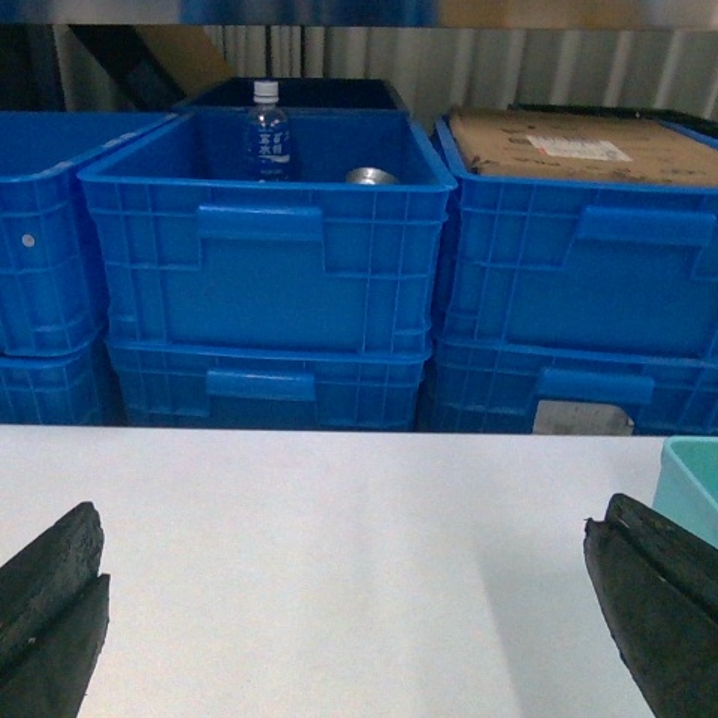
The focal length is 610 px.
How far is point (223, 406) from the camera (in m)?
0.617
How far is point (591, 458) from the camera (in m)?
0.531
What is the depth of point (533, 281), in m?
0.564
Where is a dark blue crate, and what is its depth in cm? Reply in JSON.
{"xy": [202, 388], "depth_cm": 60.8}
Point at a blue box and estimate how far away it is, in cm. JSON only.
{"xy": [319, 262], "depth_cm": 53.1}
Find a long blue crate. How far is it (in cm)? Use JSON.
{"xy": [567, 265], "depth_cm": 55.1}
